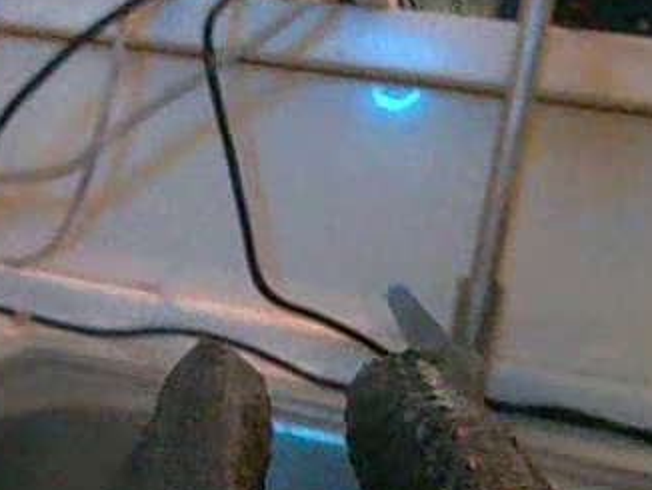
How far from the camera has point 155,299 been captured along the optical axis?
525 millimetres

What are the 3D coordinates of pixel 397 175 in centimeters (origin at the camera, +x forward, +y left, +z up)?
(49.8, -4.2, 4.2)

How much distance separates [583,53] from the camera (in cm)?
46.5

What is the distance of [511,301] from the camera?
19.71 inches

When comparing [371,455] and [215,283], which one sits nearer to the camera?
[371,455]

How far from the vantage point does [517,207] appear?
49.5 cm

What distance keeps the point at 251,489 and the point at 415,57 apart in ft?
1.439

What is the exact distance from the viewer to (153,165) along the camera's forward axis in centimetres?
51.9

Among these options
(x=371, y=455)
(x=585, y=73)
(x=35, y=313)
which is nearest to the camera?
(x=371, y=455)

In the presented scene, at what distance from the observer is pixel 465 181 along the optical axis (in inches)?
19.36

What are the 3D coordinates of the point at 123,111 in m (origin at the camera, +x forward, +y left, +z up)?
(0.517, 0.132, 0.087)

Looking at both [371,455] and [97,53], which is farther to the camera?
[97,53]

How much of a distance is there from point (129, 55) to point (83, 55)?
0.031 m

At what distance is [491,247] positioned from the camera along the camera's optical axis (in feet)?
1.479

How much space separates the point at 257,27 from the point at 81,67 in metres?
0.123

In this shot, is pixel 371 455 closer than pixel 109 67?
Yes

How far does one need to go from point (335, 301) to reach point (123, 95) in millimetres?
191

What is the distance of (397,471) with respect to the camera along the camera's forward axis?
0.261ft

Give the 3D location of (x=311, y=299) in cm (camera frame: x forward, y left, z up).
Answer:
(51.0, 1.0, -3.5)

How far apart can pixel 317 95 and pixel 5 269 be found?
0.246 meters

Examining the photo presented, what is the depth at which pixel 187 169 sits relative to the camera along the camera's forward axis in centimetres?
51.6

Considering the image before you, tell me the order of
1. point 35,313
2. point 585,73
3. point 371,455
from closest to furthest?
point 371,455 → point 585,73 → point 35,313

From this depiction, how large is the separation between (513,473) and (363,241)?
1.414ft
